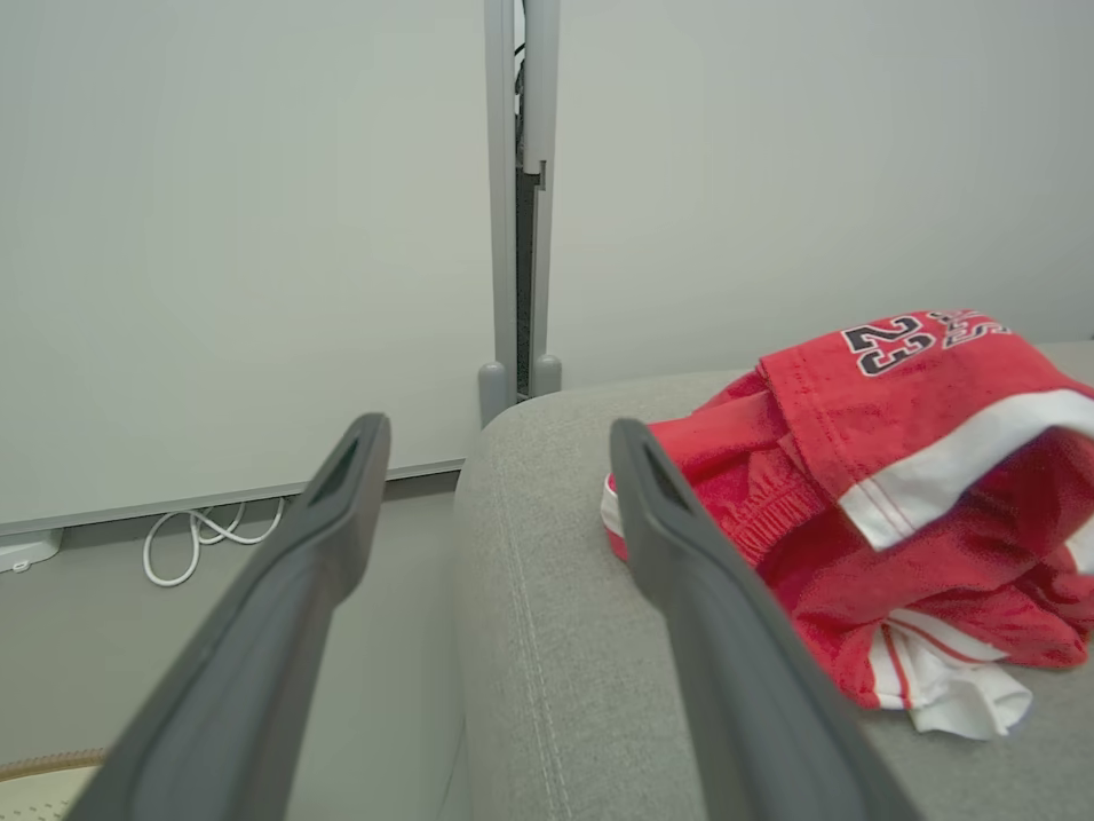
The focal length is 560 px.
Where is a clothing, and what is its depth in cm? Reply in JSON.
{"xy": [902, 499], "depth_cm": 22.0}
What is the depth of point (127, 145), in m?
0.561
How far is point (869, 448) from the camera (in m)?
0.234
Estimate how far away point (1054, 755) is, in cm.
21.6
